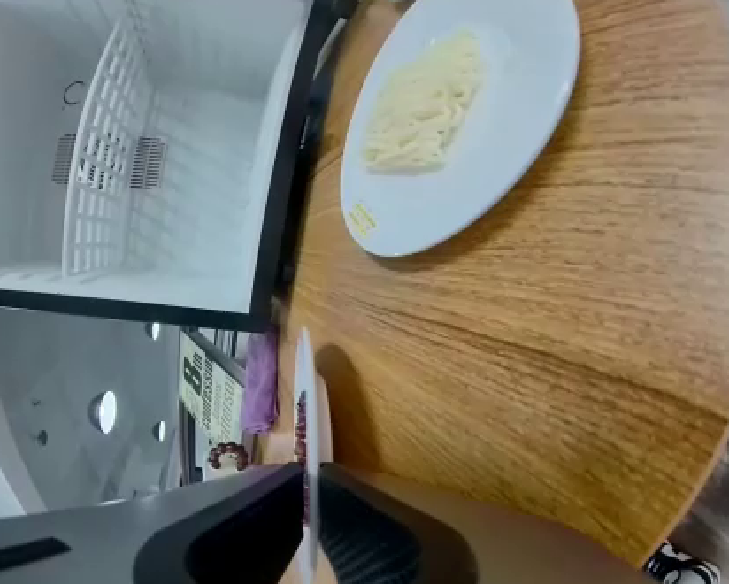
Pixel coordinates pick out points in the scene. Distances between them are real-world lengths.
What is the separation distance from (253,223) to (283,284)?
97mm

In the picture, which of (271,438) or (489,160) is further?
(271,438)

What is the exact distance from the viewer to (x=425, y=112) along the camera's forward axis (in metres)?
0.11

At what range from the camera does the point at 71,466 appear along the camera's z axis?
1835 millimetres

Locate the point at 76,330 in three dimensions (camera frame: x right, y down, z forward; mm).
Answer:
(-3809, 352, 2313)

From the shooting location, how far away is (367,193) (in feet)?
0.51

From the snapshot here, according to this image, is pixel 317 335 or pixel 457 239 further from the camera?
pixel 317 335

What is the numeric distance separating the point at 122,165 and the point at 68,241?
0.18 m

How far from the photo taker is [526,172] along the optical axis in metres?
0.08

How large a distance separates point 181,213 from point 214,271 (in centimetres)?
11.5

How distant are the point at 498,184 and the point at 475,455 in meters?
0.08

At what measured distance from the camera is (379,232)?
0.13 metres

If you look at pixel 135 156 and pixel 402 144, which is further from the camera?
pixel 135 156

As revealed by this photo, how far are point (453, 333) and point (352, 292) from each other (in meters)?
0.09

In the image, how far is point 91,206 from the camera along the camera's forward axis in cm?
22.4

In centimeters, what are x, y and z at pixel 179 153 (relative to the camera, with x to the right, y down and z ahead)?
(-29.1, -24.5, 36.3)

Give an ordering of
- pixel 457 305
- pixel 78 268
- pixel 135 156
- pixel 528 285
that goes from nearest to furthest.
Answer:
pixel 528 285 < pixel 457 305 < pixel 78 268 < pixel 135 156

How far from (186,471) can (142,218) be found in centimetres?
139.6

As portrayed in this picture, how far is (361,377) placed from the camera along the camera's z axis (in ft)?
0.47

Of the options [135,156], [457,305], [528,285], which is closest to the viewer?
[528,285]

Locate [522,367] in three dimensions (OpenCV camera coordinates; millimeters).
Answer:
(46, 20, 72)

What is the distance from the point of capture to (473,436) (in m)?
0.08

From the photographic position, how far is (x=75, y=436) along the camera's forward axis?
204.6 centimetres
